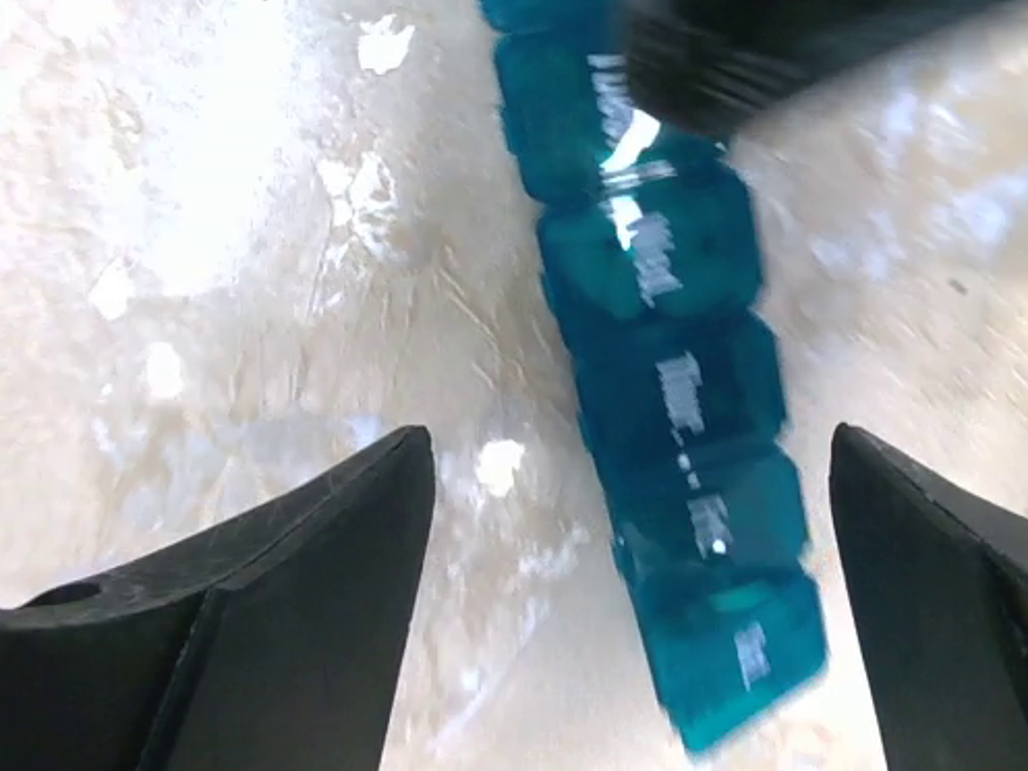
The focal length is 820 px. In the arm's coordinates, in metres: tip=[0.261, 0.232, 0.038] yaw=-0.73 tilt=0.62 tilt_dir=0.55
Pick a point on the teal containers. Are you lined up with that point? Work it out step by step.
Teal containers: at (655, 282)
Going straight down, the gripper lands at: (625, 434)
Offset right in the picture ≈ 0.006 m
Offset up in the picture ≈ 0.029 m
Picture right, in the arm's axes = (cos(yaw), sin(yaw)) = (cos(-0.73), sin(-0.73)) = (0.745, -0.667)
Picture up, in the arm's axes = (-sin(yaw), cos(yaw)) = (0.667, 0.745)
Move = offset right × picture right + offset up × picture up = 0.006 × (0.745, -0.667) + 0.029 × (0.667, 0.745) = (0.024, 0.018) m
Target = tip + move = (0.261, 0.232) + (0.024, 0.018) = (0.285, 0.250) m
Distance to move = √(0.024² + 0.018²) = 0.030 m
Lined up (within 0.02 m)? 0.030 ≥ 0.02, so no
